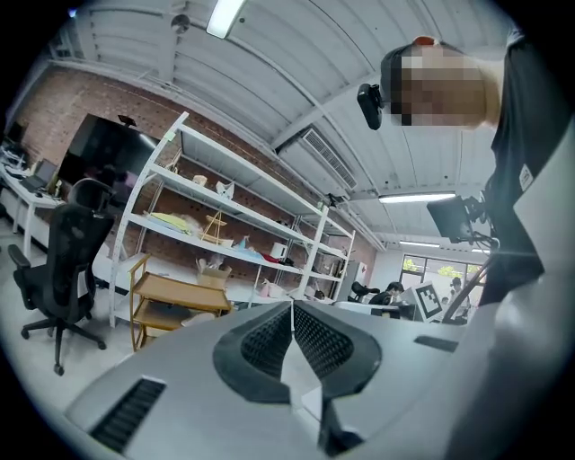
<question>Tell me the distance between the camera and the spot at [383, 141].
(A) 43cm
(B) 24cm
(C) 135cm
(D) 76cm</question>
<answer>(C) 135cm</answer>
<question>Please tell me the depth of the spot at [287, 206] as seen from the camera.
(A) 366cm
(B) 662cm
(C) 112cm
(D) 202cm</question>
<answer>(D) 202cm</answer>
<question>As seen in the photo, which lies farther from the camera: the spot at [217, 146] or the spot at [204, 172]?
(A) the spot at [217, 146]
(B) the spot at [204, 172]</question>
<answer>(B) the spot at [204, 172]</answer>
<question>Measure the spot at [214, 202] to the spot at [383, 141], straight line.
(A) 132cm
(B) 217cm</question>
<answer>(B) 217cm</answer>
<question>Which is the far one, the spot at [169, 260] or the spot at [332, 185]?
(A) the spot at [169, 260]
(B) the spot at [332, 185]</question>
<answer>(B) the spot at [332, 185]</answer>
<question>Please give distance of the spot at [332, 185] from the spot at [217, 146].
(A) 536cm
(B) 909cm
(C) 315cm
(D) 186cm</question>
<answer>(D) 186cm</answer>
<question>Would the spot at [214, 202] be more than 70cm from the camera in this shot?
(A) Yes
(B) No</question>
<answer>(A) Yes</answer>
